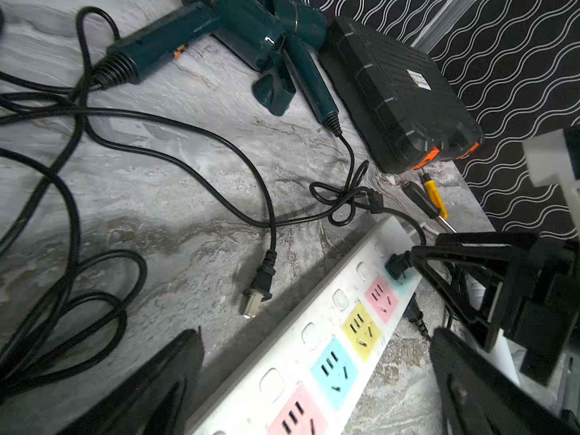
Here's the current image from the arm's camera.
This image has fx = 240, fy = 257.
Input: Compared to the white power strip, is the plug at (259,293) down or up on screen?
(A) up (B) down
Output: A
Input: To widen the gripper's gap from the white power strip, is a move to the left or to the right needed?
(A) right (B) left
Output: A
Input: Will moving the gripper forward by 1.8 inches overshoot the plug at the fingertips?
(A) Yes (B) No
Output: B
Input: which way do i move the gripper sideways to line up with the plug?
(A) left (B) right
Output: A
